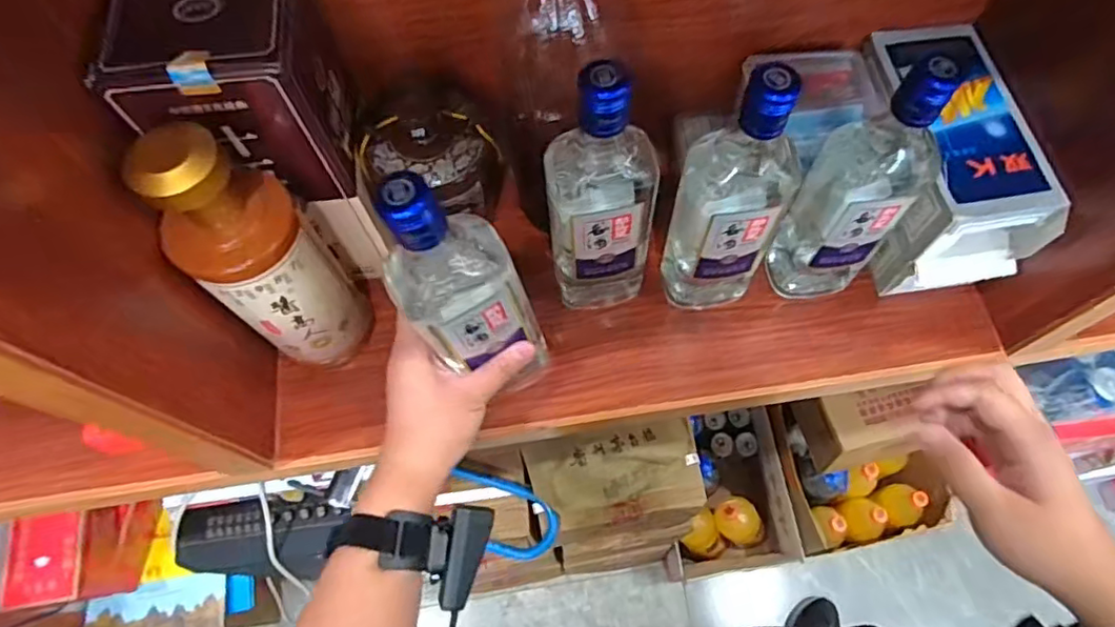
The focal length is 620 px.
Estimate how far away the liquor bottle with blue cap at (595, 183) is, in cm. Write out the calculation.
Endpoints: (591, 62), (615, 305)
Physical size ≈ 17.1 cm
Size in pixels = √((615 − 591)² + (305 − 62)²) = 244 px
Distance = focal length × physical size / size in pixels = 620 × 17.1 / 244 = 43.5 cm
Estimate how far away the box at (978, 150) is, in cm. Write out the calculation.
Endpoints: (966, 24), (966, 285)
Physical size ≈ 22.0 cm
Size in pixels = 285 − 24 = 261 px
Distance = focal length × physical size / size in pixels = 620 × 22.0 / 261 = 52.3 cm
